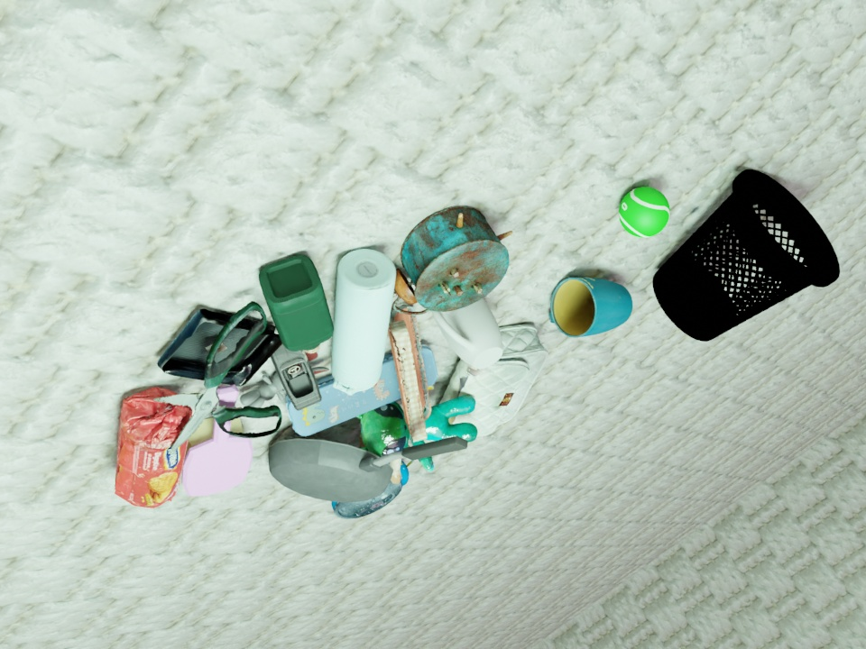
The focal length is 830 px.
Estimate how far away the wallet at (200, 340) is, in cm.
92.8
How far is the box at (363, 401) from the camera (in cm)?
110.0
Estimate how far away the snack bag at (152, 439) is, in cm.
97.5
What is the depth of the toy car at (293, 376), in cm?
99.5
